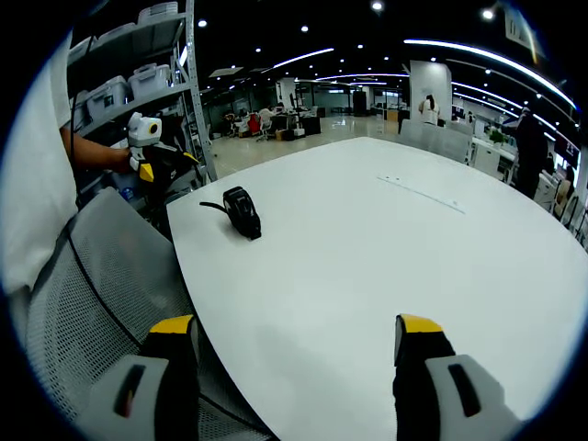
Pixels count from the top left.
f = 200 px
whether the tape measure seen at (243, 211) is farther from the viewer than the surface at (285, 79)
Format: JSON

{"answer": false}

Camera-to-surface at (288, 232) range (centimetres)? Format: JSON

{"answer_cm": 38}

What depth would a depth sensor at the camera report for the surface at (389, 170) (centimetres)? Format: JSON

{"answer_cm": 60}

